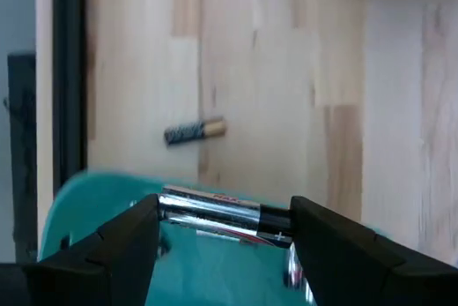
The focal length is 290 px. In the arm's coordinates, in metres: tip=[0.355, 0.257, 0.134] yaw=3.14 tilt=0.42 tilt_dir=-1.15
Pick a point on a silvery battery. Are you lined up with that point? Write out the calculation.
Silvery battery: pixel (214, 207)
Spot straight below the gripper: (225, 207)
Offset right in the image ≈ -0.003 m
Offset up in the image ≈ 0.002 m
Image right, in the arm's axes = (cos(yaw), sin(yaw)) = (cos(3.14), sin(3.14)) = (-1.000, 0.002)
Image up, in the arm's axes = (-sin(yaw), cos(yaw)) = (-0.002, -1.000)
Move = offset right × image right + offset up × image up = -0.003 × (-1.000, 0.002) + 0.002 × (-0.002, -1.000) = (0.003, -0.002) m
New position = tip + move = (0.355, 0.257) + (0.003, -0.002) = (0.358, 0.255) m
Distance to move = √(0.003² + (-0.002)²) = 0.004 m
Lined up (within 0.02 m)? 0.004 < 0.02, so yes
